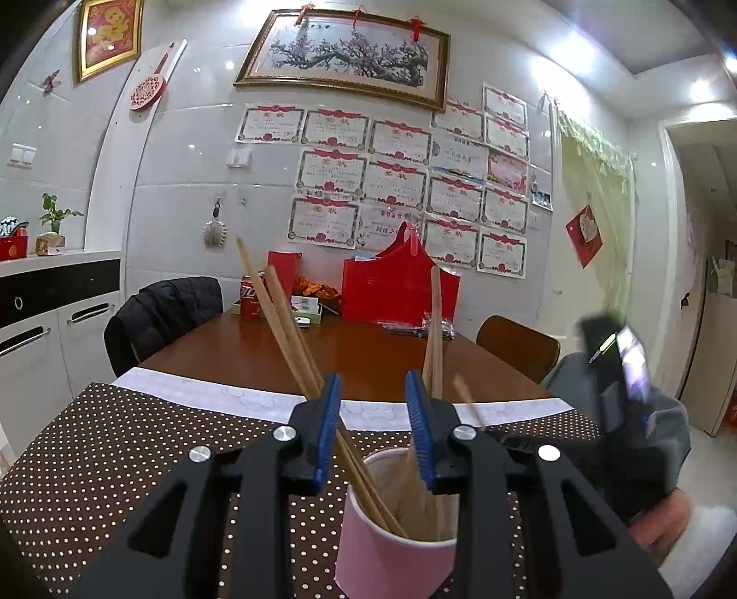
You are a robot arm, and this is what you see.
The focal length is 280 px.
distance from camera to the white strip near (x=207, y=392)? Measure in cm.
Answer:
around 34.9 centimeters
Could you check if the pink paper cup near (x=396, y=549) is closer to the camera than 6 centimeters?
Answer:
no
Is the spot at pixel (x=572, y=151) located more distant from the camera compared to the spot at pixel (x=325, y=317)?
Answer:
yes
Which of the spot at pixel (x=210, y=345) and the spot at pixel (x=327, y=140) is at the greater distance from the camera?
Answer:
the spot at pixel (x=327, y=140)
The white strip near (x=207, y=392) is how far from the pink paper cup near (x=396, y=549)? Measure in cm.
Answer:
around 35.8 centimeters
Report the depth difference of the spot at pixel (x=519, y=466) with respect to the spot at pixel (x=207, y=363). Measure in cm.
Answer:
around -37.5 centimeters
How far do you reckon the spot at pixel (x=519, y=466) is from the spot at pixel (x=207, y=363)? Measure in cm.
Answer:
around 50.8 centimeters
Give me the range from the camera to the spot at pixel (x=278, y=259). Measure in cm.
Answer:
around 93.7 centimeters
